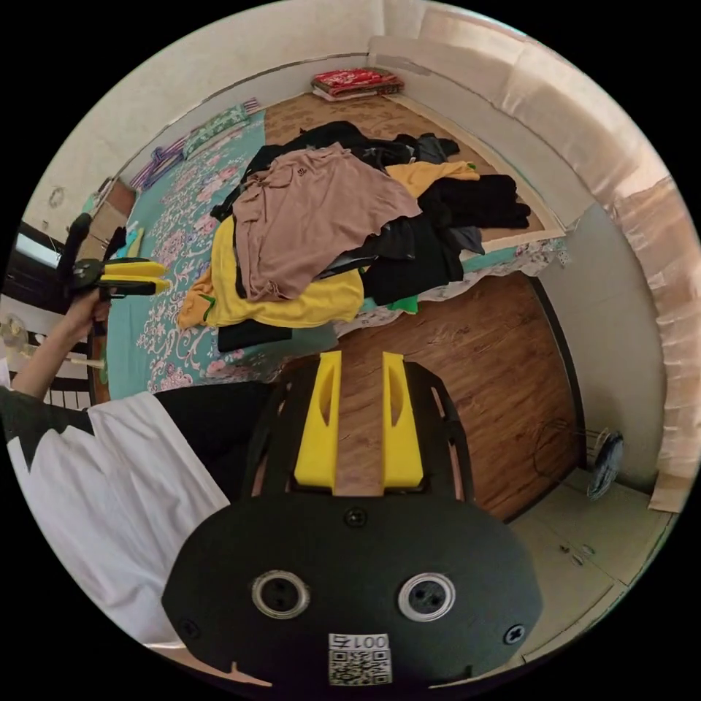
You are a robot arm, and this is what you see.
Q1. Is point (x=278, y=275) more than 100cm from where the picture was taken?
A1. No

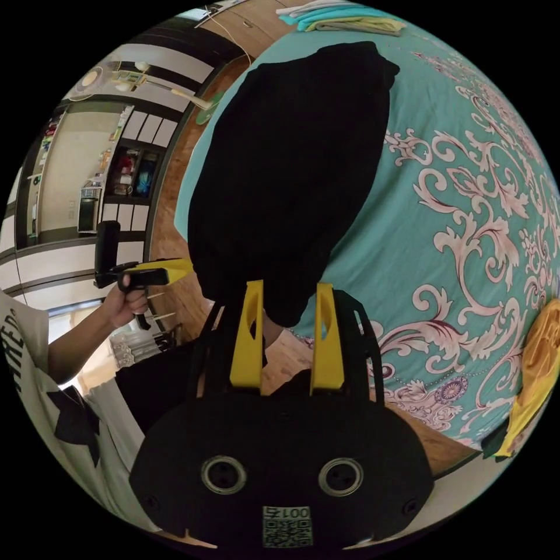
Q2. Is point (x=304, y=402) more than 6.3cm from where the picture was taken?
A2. No

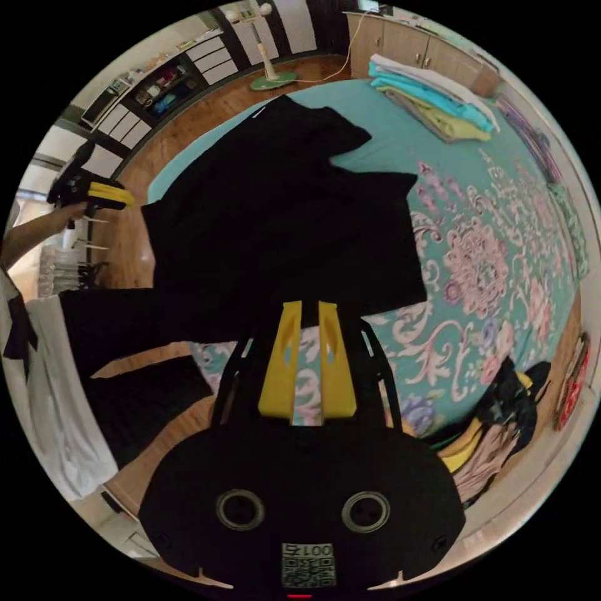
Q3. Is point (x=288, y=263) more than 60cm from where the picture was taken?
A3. No

